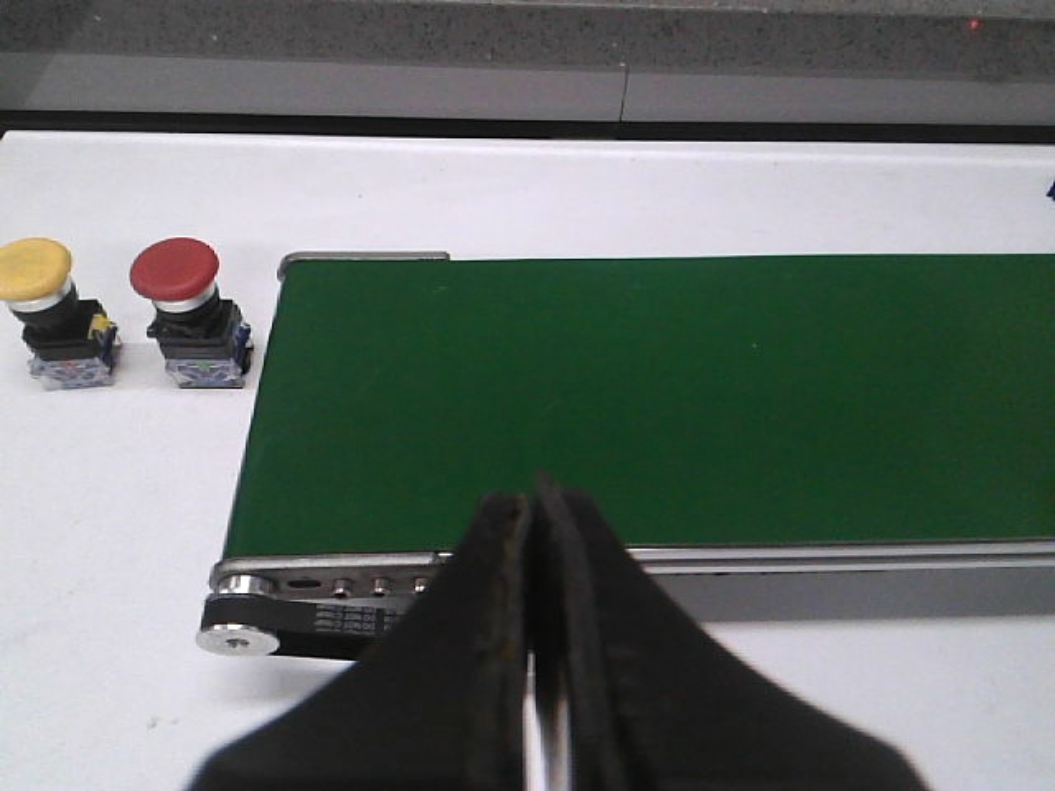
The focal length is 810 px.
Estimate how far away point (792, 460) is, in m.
0.32
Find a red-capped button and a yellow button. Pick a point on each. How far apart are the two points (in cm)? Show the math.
Red-capped button: at (173, 271), depth ≈ 36.6 cm
Yellow button: at (35, 264), depth ≈ 36.6 cm
Difference in the image plane ≈ 6.2 cm
Depth difference = 36.6 - 36.6 = 0.0 cm
Distance = √(difference in the image plane² + depth difference²) = √(6.2² + 0.0²) = 6.2 cm
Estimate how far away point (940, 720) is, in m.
0.32
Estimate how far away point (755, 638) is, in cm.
34.3
